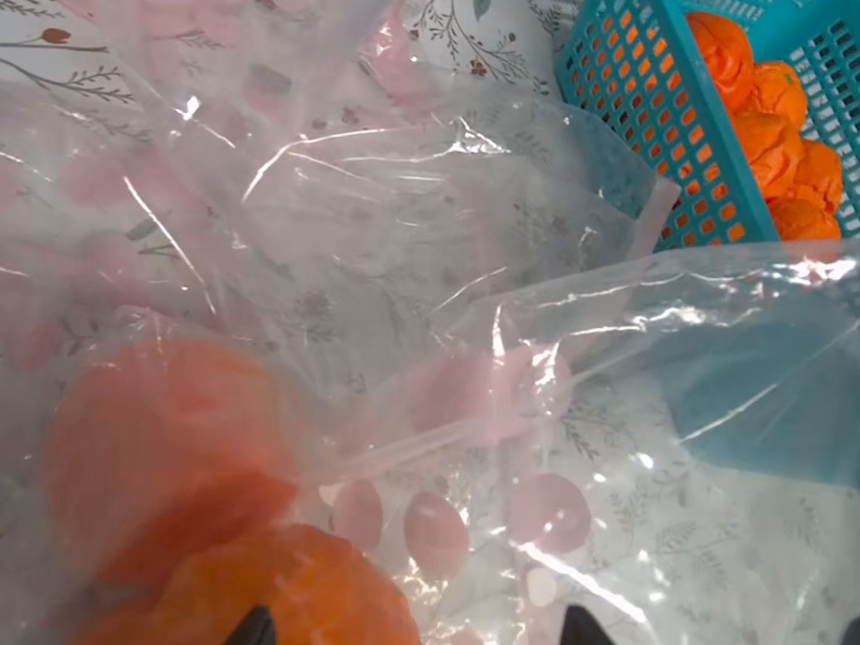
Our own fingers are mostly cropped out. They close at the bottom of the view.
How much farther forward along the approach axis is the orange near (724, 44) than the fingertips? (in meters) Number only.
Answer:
0.337
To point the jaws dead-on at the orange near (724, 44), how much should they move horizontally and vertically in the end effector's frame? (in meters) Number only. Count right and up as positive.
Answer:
0.211, 0.097
